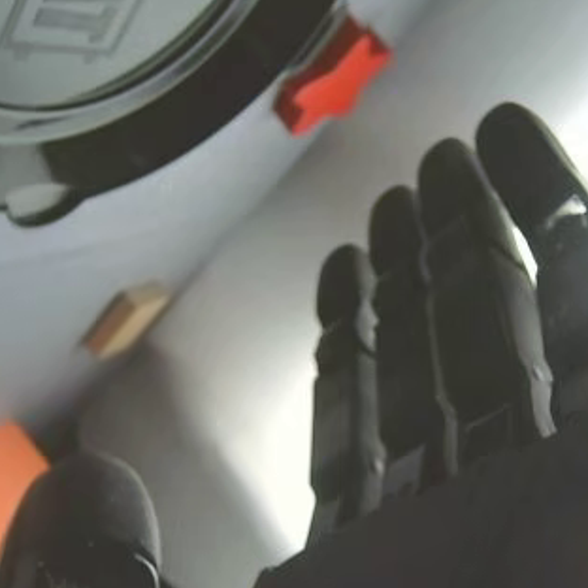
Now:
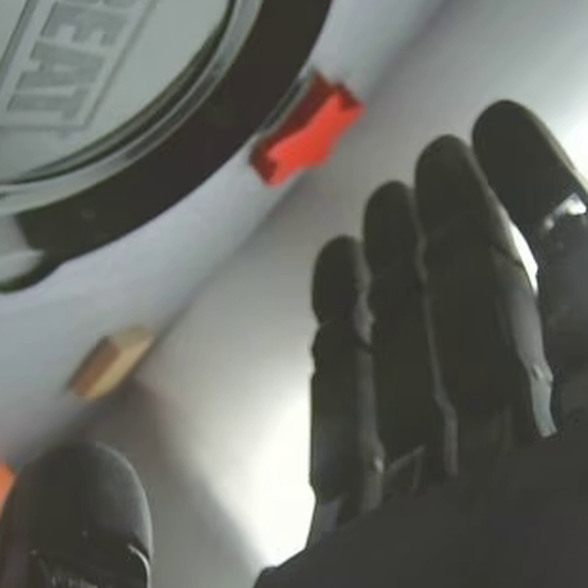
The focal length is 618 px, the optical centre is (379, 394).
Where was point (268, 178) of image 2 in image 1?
[292, 126]
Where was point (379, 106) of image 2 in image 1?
[408, 55]
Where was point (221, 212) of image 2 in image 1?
[242, 162]
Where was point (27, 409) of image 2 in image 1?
[41, 364]
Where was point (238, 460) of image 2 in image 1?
[252, 424]
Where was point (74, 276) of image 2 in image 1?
[96, 217]
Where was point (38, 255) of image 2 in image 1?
[62, 189]
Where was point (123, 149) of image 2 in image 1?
[149, 81]
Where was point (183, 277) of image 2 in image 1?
[201, 232]
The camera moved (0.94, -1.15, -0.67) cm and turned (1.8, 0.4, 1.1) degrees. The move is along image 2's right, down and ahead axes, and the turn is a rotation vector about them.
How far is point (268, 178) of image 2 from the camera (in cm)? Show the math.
Same point in image 1: (292, 126)
Lens distortion: small
Without the rotation = (292, 126) rotated by (-1.8, -0.4, -1.1) degrees = (284, 150)
Disparity in y = 150 - 178 = -28 px
Pixels from centre = 150 - 394 = -244 px
Depth = (focal length * move down - pixels from centre * move ahead) / disparity = (618 * (-1.15) - (-244) * (-0.67)) / (-28) = (-710.7 - 163.48) / (-28) = -874.18 / (-28) = 31.2 cm
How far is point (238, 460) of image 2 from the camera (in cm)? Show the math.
Same point in image 1: (252, 424)
Lens distortion: small
Without the rotation = (252, 424) rotated by (-1.8, -0.4, -1.1) degrees = (248, 446)
Disparity in y = 446 - 460 = -14 px
Pixels from centre = 446 - 394 = 52 px
Depth = (focal length * move down - pixels from centre * move ahead) / disparity = (618 * (-1.15) - 52 * (-0.67)) / (-14) = (-710.7 - (-34.84)) / (-14) = -675.86 / (-14) = 48.3 cm
